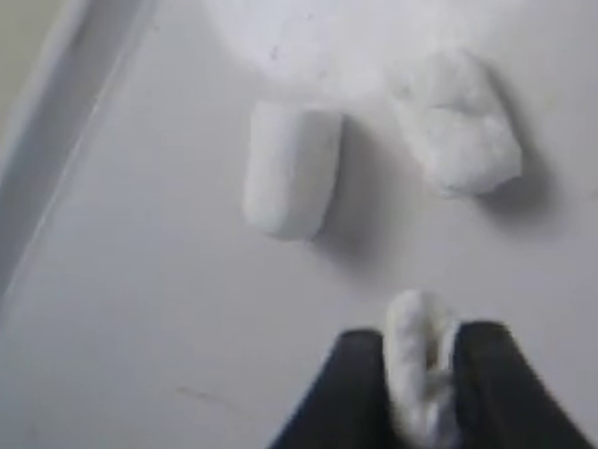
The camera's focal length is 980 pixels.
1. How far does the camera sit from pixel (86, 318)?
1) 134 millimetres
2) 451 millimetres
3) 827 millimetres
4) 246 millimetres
4
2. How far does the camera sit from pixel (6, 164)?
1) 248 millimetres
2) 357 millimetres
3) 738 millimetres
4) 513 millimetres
1
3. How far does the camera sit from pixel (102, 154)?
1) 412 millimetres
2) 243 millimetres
2
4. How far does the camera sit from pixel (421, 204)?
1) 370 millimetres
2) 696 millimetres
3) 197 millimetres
3
